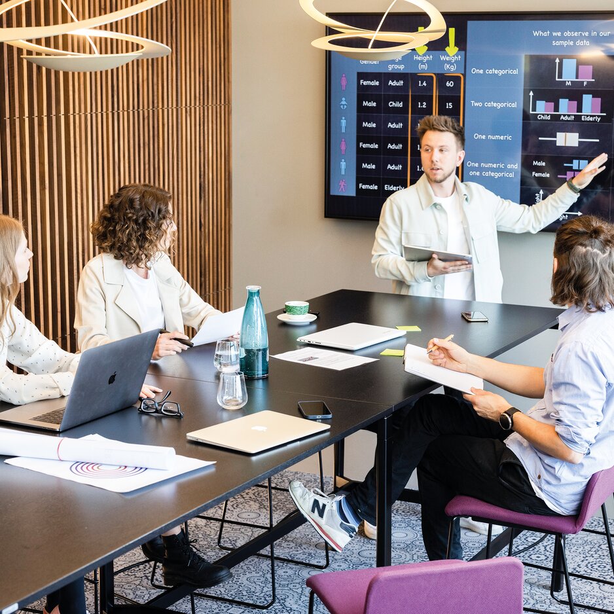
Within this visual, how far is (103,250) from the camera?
3.76m

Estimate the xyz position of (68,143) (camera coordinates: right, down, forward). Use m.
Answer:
(-1.24, -0.85, 4.62)

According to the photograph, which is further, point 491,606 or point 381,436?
point 381,436

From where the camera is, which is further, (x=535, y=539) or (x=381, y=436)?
(x=535, y=539)

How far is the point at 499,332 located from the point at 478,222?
1.16 meters

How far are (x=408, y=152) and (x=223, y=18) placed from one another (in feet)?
5.22

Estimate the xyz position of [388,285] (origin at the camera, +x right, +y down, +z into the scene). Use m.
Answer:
(0.54, -0.14, 5.90)

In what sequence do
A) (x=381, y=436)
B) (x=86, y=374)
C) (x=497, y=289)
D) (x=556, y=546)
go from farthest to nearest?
1. (x=497, y=289)
2. (x=556, y=546)
3. (x=381, y=436)
4. (x=86, y=374)

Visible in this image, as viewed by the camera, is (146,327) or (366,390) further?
(146,327)

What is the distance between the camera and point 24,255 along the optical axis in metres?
2.95

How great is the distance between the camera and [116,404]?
2615 mm

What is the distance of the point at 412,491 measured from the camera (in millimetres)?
4164

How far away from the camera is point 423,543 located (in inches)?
159

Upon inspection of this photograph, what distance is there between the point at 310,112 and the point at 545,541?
10.6 ft

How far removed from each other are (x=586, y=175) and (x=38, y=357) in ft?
11.0

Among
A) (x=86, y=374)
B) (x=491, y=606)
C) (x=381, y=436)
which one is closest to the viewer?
(x=491, y=606)

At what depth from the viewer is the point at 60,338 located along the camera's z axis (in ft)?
15.3

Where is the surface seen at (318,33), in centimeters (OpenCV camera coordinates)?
(8, -179, 585)

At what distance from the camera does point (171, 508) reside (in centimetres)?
191

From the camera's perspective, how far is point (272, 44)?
19.6 ft

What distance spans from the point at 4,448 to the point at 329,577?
862mm

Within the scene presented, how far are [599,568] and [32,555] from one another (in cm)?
280

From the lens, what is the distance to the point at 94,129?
483cm
